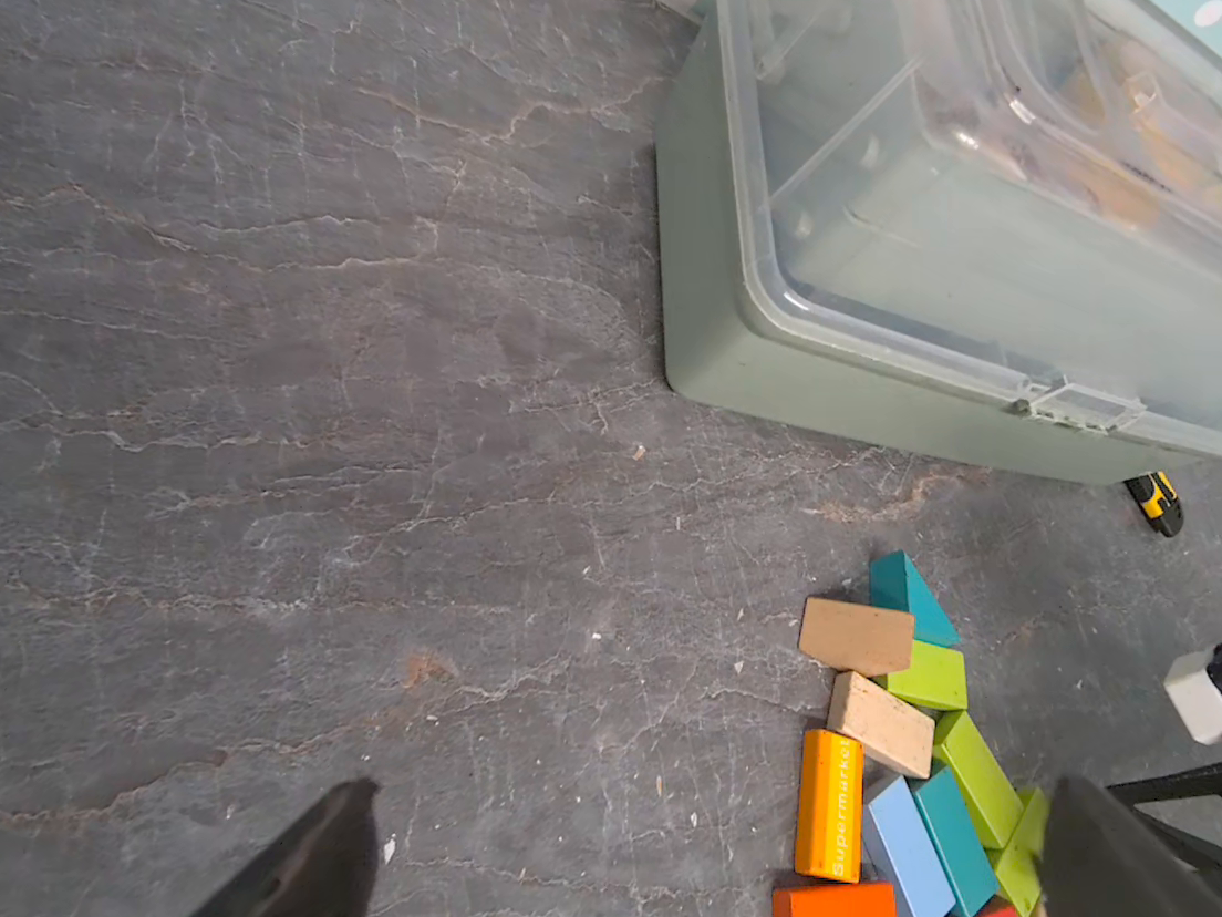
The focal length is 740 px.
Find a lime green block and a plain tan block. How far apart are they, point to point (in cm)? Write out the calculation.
Lime green block: at (961, 749), depth ≈ 40.5 cm
Plain tan block: at (858, 638), depth ≈ 39.0 cm
Difference across the image ≈ 8.5 cm
Depth difference = 40.5 - 39.0 = 1.5 cm
Straight-line distance = √(difference across the image² + depth difference²) = √(8.5² + 1.5²) = 8.6 cm
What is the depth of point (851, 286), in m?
0.33
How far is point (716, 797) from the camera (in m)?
0.34
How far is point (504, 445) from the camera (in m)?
0.35
